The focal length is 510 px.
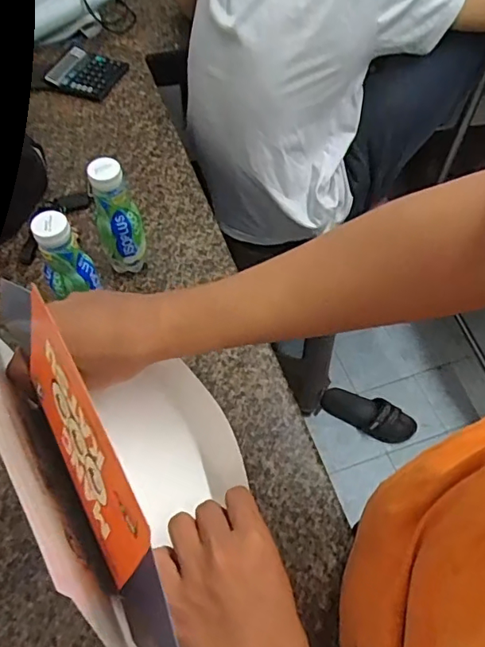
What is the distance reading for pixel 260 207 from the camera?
3.370 feet

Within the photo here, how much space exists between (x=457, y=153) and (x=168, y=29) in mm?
898

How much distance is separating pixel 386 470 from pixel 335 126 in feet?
3.123

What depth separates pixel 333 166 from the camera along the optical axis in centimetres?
96.4

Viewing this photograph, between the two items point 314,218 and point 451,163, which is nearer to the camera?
point 314,218

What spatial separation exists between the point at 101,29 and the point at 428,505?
1156 mm

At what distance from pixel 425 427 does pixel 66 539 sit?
1.345 m

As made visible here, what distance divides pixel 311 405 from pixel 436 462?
105.8 cm

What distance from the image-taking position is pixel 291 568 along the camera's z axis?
0.547 meters

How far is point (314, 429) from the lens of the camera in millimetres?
1495

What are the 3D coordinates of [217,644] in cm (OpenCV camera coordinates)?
(-1.5, 19.5, 31.3)

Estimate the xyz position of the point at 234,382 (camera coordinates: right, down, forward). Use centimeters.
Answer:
(-1.0, 7.7, 66.7)

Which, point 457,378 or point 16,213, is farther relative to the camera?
point 457,378

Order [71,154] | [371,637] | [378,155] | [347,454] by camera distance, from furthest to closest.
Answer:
[347,454] > [378,155] > [71,154] > [371,637]

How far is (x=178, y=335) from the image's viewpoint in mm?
392

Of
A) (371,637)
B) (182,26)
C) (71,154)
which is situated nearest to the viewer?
(371,637)

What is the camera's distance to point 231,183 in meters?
1.023

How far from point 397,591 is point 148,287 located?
0.511m

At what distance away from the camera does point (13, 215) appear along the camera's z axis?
816mm

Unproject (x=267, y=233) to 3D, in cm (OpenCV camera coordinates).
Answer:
(5.2, -18.9, 107.5)

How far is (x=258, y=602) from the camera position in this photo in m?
0.322

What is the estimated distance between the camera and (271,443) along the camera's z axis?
0.624m

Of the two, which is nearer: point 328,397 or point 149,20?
point 149,20
